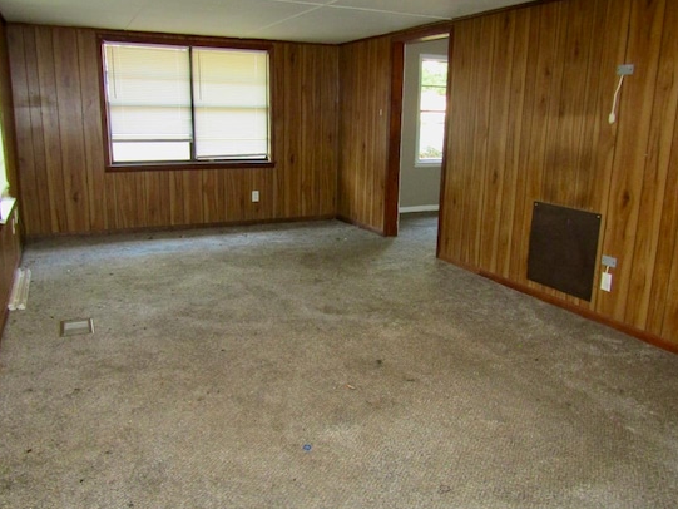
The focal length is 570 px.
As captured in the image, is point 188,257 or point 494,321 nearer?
point 494,321

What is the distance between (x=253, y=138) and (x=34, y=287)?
3.22m

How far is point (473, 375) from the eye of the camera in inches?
120

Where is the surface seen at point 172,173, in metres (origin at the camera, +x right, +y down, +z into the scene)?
(-1.88, -0.91, 6.38)

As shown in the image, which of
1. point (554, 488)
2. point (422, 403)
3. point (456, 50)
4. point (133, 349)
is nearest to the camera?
point (554, 488)

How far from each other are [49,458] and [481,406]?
1.89 m

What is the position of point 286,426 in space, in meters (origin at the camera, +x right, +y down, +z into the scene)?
(-0.23, 0.76, 2.54)

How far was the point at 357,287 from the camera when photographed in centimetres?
448

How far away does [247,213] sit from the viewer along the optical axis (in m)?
6.84

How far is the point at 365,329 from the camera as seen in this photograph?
3.65m

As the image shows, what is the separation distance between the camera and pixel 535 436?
249 cm

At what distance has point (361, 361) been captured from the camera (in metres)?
3.19

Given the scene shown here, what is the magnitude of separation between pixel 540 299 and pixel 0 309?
3652 mm

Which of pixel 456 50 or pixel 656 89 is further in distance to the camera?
pixel 456 50

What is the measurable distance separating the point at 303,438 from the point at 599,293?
2391mm

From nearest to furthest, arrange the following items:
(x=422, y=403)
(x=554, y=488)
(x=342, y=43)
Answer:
(x=554, y=488) < (x=422, y=403) < (x=342, y=43)

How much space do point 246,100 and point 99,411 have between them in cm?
474

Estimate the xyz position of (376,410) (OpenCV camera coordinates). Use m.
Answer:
(0.18, 0.73, 2.69)

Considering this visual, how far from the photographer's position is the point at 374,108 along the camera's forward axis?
6273 millimetres

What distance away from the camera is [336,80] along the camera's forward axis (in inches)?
273

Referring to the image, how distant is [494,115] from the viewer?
4554 mm

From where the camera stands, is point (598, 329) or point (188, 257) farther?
point (188, 257)

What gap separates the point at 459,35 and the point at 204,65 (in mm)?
2974
